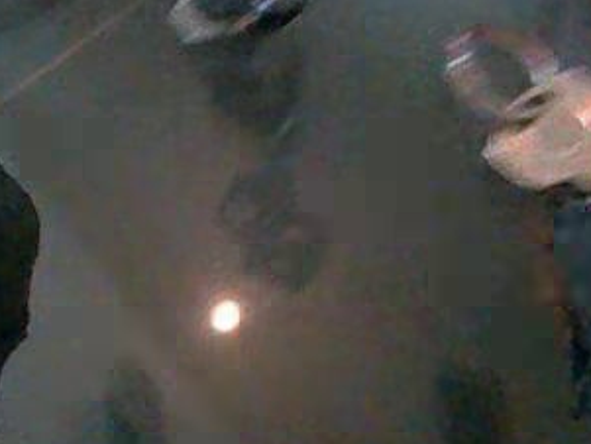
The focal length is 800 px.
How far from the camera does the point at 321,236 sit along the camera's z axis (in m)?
0.161

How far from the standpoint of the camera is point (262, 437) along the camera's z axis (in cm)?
14.8

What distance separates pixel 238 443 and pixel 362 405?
0.023 metres

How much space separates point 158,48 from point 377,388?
0.299 feet

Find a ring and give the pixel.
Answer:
[462,73]

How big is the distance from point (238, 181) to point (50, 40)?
6.2cm

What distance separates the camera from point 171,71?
0.179 m

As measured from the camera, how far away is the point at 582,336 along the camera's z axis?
9.9 centimetres

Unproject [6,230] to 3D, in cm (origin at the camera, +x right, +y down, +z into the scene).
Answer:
(-3.3, 0.1, 8.8)

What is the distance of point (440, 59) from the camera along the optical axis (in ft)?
0.569

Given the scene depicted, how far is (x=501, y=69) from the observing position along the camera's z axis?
0.550 ft

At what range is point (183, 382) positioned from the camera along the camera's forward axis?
0.501ft

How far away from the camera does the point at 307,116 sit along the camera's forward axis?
0.172 meters

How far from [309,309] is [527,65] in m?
0.068

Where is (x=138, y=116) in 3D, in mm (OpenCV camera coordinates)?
(-36, -24, 175)
